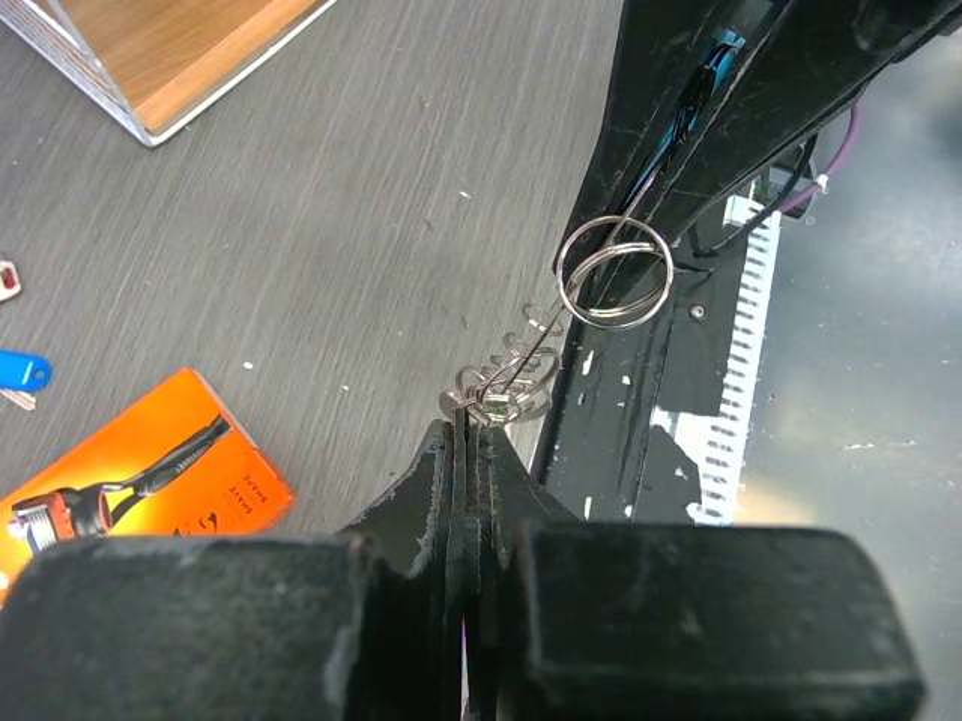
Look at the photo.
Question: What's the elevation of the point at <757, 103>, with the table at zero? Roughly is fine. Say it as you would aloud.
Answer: Two hundred ninety-eight millimetres

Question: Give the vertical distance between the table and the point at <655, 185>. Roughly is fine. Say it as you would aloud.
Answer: Two hundred seventy-seven millimetres

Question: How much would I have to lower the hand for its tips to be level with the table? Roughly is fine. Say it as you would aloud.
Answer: Two hundred twenty-five millimetres

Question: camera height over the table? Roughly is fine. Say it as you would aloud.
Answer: Three hundred seventy-four millimetres

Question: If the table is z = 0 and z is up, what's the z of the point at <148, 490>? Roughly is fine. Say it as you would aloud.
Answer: Twenty-one millimetres

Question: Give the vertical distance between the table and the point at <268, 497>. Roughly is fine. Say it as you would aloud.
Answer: Twenty-three millimetres

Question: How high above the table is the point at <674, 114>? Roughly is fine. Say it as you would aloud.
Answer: Two hundred eighty-eight millimetres

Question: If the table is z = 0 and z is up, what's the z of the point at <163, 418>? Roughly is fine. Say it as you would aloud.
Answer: Twenty-two millimetres

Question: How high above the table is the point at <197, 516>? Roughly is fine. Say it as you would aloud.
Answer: Twenty-three millimetres

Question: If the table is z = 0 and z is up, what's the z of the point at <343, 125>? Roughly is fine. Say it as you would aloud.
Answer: Zero millimetres

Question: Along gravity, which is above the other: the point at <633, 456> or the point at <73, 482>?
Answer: The point at <73, 482>

